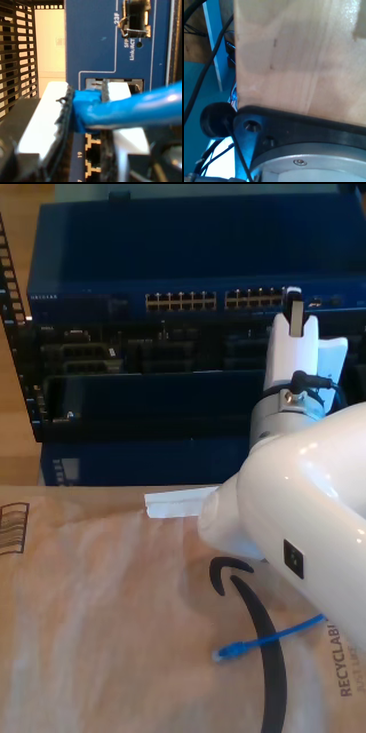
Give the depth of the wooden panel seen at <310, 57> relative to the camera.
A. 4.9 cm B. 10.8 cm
B.

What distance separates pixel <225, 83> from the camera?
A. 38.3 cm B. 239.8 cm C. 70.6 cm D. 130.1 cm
D.

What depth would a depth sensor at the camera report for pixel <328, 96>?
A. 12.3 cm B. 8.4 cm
A.

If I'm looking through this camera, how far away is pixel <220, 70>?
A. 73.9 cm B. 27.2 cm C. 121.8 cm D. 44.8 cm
C.

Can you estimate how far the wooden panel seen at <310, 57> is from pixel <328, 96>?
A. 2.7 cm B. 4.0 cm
A.

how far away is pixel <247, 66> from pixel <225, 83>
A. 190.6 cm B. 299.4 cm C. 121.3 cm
C.

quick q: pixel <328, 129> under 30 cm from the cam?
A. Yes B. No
A.

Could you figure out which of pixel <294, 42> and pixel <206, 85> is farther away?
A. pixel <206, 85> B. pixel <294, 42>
A.

